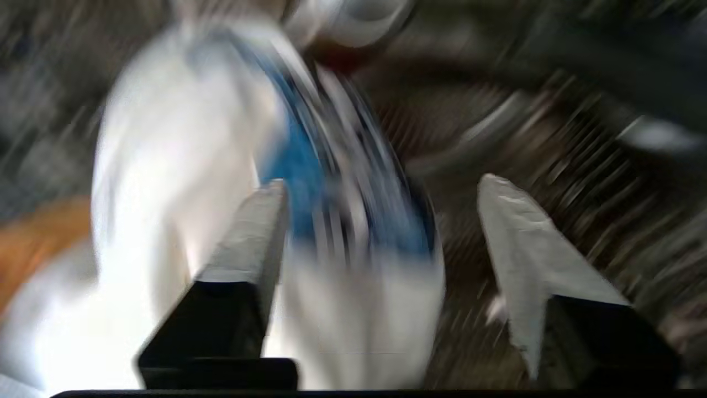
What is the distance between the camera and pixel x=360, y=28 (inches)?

17.0 in

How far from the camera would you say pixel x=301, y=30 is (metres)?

0.444 m

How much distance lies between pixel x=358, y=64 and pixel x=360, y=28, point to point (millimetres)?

42 mm

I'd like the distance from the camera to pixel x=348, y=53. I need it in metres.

0.451 m

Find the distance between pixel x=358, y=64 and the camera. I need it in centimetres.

44.9 cm

